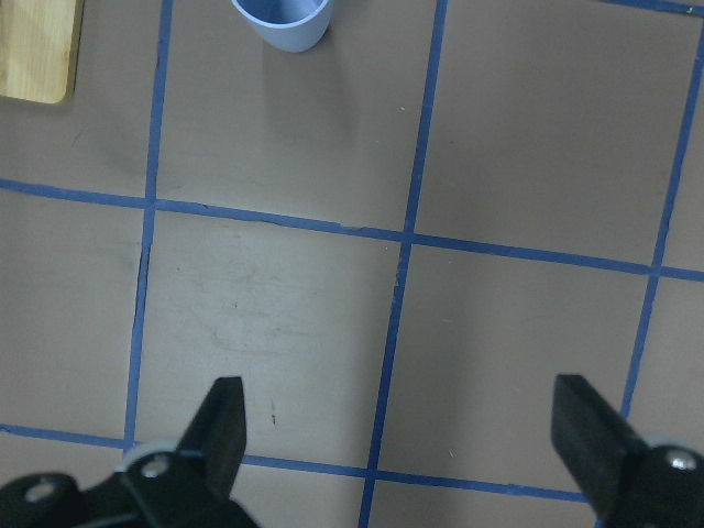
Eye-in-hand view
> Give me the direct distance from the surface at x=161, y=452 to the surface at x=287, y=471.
43.9 centimeters
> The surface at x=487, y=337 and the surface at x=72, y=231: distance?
40.1 centimeters
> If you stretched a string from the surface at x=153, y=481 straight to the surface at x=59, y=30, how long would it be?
47.4 centimeters
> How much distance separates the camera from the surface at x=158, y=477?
9.4 centimeters
